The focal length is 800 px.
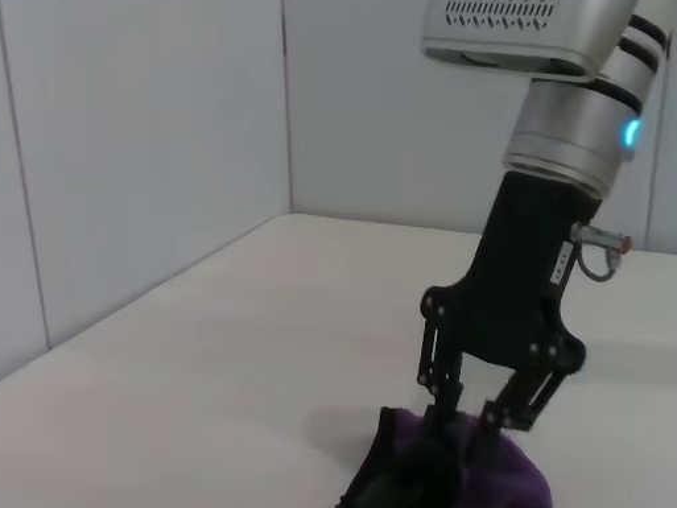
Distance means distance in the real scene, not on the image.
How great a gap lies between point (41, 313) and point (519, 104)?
0.505 m

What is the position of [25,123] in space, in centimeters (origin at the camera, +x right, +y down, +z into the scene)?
(-21.9, -9.2, 57.3)

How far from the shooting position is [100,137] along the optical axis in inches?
25.40

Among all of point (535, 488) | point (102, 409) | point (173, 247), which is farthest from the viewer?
point (173, 247)

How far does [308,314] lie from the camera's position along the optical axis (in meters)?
0.678

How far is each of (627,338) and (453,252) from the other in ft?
0.754

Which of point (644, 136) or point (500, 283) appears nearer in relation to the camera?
point (500, 283)

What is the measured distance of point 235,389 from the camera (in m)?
0.559

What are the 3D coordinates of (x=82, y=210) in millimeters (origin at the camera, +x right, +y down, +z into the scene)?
(-200, -34, 634)

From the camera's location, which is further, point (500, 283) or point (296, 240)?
point (296, 240)

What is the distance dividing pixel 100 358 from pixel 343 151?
0.409 metres

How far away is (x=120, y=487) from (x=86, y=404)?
10.2 centimetres

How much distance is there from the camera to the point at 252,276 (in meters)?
0.764

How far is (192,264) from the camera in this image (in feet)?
2.579

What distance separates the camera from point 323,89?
35.42 inches

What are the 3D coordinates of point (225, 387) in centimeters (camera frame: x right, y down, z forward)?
(-7.9, 9.3, 56.3)

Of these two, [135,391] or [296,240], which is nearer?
[135,391]

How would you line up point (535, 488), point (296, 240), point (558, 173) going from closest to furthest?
point (558, 173)
point (535, 488)
point (296, 240)

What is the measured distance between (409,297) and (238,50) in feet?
1.017

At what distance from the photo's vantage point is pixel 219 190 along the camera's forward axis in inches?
32.09

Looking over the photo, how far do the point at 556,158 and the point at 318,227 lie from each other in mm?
539

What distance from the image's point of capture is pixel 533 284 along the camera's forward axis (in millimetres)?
390

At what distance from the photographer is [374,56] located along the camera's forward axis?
0.868 m
